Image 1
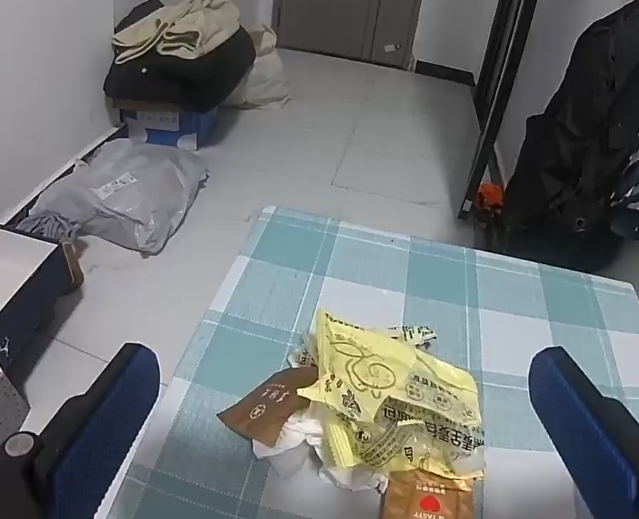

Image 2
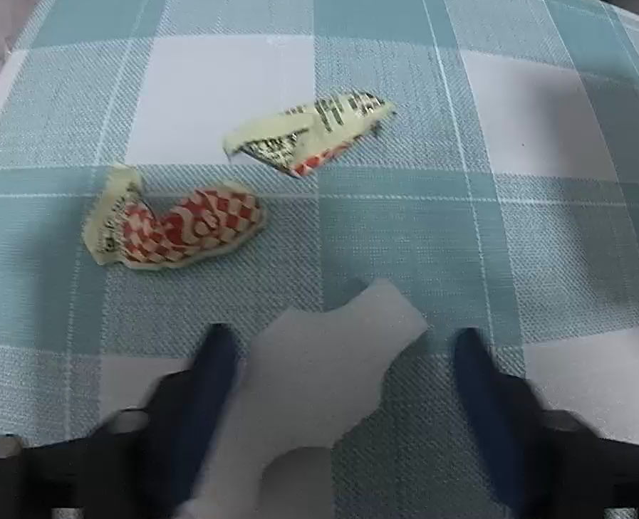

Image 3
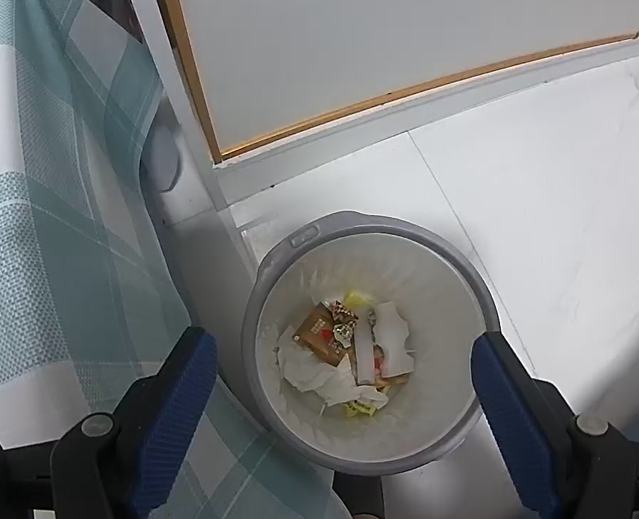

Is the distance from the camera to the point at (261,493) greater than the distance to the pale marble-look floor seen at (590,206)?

No.

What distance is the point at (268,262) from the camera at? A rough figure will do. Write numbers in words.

Three hundred thirty-six millimetres.

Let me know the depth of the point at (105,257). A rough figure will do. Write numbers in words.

One hundred ninety-three millimetres.

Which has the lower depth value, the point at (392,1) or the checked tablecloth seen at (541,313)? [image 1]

The checked tablecloth seen at (541,313).

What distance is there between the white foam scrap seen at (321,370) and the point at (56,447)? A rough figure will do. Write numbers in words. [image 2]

Seventy millimetres.

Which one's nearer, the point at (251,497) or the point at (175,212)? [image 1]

The point at (251,497).

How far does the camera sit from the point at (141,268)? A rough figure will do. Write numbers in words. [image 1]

Nine hundred forty-seven millimetres.

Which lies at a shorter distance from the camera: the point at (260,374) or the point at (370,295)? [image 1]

The point at (260,374).

